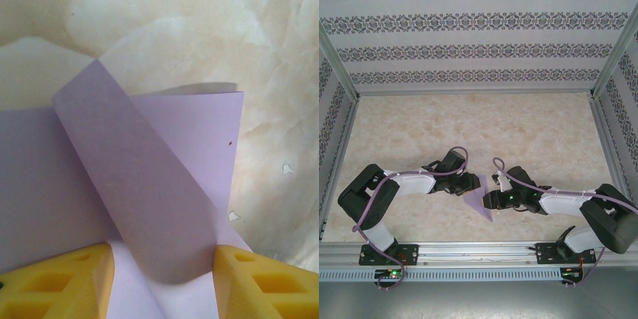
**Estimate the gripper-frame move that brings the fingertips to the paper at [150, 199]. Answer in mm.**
left: 4 mm / up: 26 mm / back: 2 mm

